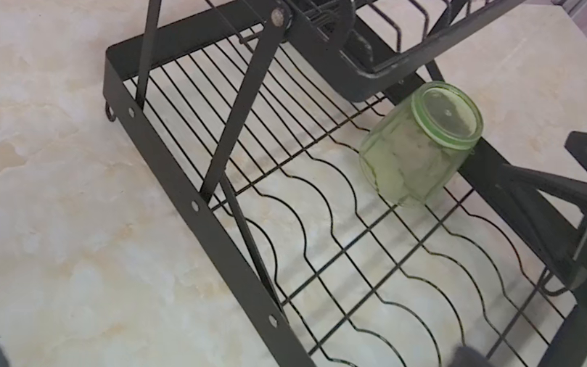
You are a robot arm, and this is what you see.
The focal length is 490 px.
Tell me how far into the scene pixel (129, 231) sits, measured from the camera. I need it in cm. around 40.8cm
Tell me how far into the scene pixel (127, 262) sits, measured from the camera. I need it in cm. around 39.5cm
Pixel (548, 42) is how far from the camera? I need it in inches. around 30.5in
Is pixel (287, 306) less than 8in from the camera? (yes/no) no
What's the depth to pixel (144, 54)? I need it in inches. around 13.5in
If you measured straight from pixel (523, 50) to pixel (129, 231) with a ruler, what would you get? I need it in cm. around 61.5cm
